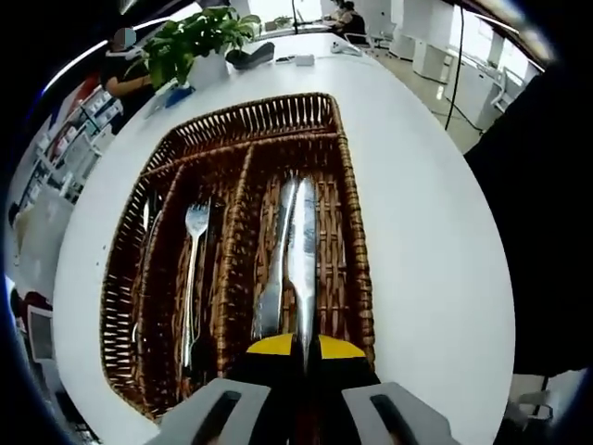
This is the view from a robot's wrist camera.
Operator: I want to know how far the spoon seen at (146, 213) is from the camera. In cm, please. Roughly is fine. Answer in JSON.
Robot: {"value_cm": 18}
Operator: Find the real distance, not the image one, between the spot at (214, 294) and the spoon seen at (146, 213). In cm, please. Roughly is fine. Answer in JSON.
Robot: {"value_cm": 15}
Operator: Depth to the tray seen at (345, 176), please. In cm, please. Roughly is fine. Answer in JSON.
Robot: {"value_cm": 13}
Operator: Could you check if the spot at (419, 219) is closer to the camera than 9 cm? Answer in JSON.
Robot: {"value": false}
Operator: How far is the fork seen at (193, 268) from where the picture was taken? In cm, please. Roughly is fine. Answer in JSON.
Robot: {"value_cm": 16}
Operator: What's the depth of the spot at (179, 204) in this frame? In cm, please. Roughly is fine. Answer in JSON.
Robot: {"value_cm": 17}
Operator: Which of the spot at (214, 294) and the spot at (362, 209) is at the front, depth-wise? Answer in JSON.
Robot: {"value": "spot at (214, 294)"}
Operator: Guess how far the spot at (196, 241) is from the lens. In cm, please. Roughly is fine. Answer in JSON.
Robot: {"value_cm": 16}
